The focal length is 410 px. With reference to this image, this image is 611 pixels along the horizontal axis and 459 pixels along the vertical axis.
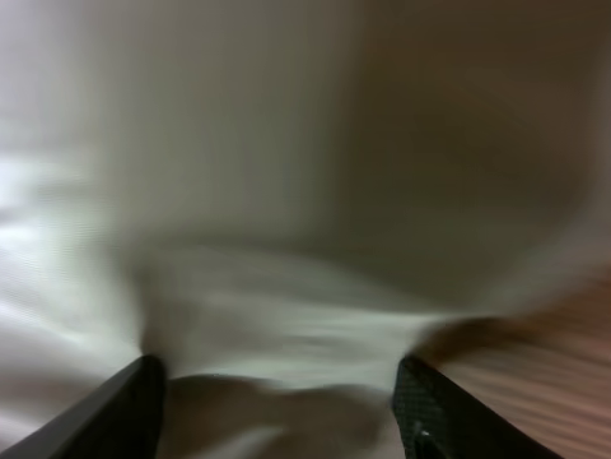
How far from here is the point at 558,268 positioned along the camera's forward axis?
8.1cm

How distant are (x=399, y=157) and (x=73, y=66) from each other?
0.066 m

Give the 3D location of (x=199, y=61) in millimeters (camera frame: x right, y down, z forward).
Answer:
(-19, -30, 74)

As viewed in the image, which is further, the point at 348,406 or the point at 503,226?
the point at 348,406

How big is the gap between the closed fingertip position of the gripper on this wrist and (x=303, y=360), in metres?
0.009

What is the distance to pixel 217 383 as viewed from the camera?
0.110 m

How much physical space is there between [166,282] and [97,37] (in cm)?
5.6

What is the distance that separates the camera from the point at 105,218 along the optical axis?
9.7 centimetres

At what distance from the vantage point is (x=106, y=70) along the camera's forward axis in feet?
0.256

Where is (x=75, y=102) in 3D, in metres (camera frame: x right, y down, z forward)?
(-0.048, -0.026, 0.083)

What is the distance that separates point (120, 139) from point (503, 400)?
106 millimetres

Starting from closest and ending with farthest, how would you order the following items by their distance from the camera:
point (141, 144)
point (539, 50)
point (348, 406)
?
point (539, 50) < point (141, 144) < point (348, 406)

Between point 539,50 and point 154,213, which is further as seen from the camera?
point 154,213

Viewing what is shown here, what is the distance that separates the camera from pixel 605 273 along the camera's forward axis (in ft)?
0.262

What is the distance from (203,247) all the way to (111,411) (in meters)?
0.039

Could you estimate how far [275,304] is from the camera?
0.096 meters

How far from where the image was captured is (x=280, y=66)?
0.072 metres

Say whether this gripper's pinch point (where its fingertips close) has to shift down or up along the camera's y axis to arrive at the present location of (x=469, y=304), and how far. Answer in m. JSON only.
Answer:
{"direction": "up", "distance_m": 0.019}

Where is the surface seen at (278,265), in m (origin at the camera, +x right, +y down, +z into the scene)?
(-0.006, 0.008, 0.092)

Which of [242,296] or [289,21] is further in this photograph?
[242,296]

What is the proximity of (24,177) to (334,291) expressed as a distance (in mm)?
79

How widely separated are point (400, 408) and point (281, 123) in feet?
0.220

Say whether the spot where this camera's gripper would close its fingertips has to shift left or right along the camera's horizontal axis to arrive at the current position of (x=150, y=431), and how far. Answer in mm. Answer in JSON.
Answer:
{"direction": "left", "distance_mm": 26}

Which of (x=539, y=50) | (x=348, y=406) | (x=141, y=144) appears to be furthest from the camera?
(x=348, y=406)

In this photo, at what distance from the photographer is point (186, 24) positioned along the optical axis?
7.1cm

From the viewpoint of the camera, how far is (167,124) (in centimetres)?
8.1

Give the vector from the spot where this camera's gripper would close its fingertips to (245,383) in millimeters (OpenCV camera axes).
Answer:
(-10, 6, 14)
